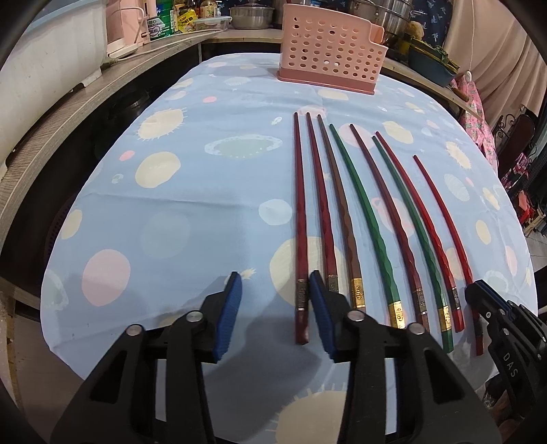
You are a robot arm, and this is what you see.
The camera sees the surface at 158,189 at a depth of 160 mm.
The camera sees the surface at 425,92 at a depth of 509 mm.
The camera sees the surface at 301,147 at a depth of 199 mm.
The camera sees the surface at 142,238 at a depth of 136 mm.
